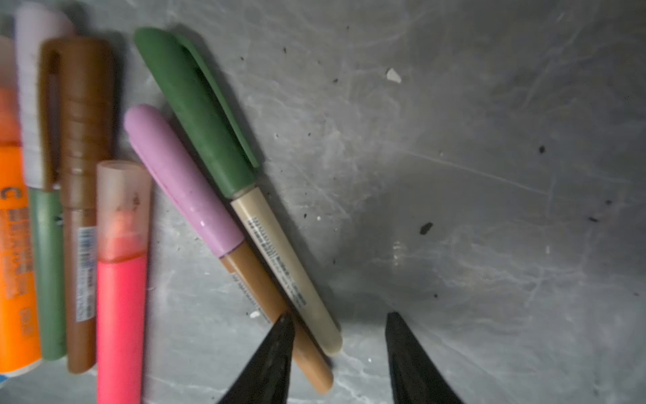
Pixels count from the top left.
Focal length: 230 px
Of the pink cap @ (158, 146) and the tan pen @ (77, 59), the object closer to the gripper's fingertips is the pink cap.
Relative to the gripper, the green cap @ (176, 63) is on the left.
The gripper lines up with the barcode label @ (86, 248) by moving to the left.
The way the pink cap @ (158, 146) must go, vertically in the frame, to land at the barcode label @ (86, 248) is down.
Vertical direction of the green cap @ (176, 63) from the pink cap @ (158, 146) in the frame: up
